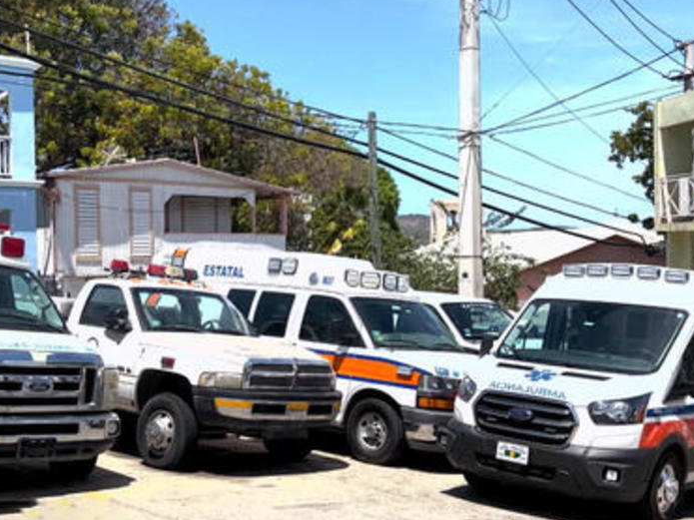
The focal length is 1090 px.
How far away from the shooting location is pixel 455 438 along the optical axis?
10239 millimetres

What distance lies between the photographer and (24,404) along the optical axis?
8.74 meters

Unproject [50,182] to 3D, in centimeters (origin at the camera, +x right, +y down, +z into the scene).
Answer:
(-748, -197, 2707)

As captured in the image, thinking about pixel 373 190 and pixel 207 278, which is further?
pixel 373 190

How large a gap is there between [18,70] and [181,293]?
504 inches

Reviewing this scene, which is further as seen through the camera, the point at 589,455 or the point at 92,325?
the point at 92,325

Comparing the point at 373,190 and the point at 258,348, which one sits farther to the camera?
the point at 373,190

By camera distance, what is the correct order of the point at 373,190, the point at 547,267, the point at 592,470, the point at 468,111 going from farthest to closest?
1. the point at 547,267
2. the point at 373,190
3. the point at 468,111
4. the point at 592,470

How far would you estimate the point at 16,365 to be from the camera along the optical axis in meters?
8.66

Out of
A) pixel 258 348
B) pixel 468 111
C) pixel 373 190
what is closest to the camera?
pixel 258 348

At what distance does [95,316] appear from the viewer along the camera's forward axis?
1218 cm

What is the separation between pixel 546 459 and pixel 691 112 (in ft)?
53.9

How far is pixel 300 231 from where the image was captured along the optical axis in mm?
35084

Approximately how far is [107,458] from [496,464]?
426 centimetres

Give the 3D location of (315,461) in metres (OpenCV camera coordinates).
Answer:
(-0.36, 2.29, 12.31)

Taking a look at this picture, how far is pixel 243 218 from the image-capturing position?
33177mm

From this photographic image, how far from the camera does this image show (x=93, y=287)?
488 inches

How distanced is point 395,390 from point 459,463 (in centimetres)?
193

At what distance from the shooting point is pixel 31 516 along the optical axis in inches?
334

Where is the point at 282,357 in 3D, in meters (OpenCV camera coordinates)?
(-0.66, 0.99, 11.00)

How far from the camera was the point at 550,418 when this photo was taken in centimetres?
965

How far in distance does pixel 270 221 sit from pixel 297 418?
2299 cm

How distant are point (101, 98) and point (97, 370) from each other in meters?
26.8
